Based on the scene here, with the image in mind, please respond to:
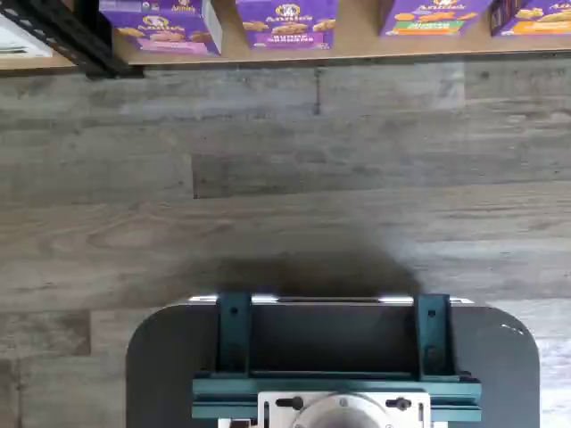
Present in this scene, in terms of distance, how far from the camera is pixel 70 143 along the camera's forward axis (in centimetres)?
100.0

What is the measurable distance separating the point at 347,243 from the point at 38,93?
63.5cm

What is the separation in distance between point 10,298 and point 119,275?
0.204 metres

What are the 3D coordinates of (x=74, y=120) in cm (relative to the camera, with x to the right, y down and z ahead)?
(-40.4, -19.0, 100.1)

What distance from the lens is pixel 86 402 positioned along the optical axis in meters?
0.985

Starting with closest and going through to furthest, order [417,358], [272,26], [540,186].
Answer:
1. [417,358]
2. [272,26]
3. [540,186]

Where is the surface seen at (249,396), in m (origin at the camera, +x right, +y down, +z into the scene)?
(-0.048, 0.188, 0.587)

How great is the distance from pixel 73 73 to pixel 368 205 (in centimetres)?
59.6

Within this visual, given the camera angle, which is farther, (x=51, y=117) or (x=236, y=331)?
(x=51, y=117)

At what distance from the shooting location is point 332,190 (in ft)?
3.226

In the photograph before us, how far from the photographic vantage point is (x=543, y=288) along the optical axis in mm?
973

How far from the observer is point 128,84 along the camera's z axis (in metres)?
0.999

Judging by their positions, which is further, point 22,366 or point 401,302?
point 22,366

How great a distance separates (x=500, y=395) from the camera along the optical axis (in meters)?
0.657

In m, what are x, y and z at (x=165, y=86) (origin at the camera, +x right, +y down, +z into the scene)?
(-0.236, -0.254, 0.997)

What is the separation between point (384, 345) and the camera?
0.655 metres

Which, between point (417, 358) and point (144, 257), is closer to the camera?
point (417, 358)

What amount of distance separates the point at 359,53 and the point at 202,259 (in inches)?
17.98

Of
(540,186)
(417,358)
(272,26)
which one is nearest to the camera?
(417,358)

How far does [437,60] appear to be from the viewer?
0.986 meters

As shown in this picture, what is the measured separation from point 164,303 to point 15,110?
0.453 m

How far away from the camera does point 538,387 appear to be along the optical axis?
2.166 feet

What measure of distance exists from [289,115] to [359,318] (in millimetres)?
466
